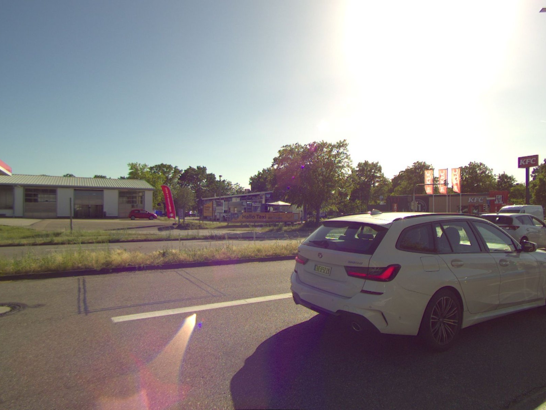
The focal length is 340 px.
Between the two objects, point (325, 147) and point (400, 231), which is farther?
point (325, 147)

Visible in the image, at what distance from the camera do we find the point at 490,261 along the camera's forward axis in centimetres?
416

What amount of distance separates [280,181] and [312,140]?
19.1 feet

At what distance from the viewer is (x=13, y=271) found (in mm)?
6899

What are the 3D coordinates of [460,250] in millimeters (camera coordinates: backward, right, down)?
(-3980, 2225, 521)

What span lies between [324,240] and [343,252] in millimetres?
364

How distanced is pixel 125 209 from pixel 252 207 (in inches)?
925

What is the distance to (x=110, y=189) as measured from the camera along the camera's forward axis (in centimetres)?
5202

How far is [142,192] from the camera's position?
5453cm

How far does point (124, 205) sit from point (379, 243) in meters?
55.5

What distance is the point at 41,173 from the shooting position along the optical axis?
5529 centimetres

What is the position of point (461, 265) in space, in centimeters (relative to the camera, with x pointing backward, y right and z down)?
(-385, 216, 66)

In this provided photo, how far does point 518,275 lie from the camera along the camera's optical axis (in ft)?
14.8

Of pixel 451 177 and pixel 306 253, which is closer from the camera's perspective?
pixel 306 253

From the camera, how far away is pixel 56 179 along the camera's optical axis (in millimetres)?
50526

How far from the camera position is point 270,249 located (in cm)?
1026

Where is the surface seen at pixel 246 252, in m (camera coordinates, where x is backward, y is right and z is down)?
(-9.73, -0.76, 1.32)

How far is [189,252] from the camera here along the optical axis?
9.05m

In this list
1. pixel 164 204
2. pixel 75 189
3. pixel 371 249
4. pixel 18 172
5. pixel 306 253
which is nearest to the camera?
pixel 371 249

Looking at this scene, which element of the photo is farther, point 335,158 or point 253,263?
point 335,158

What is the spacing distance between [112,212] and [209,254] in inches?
1919

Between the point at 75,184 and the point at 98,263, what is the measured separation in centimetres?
4847

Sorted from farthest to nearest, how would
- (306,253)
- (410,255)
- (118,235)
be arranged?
(118,235), (306,253), (410,255)
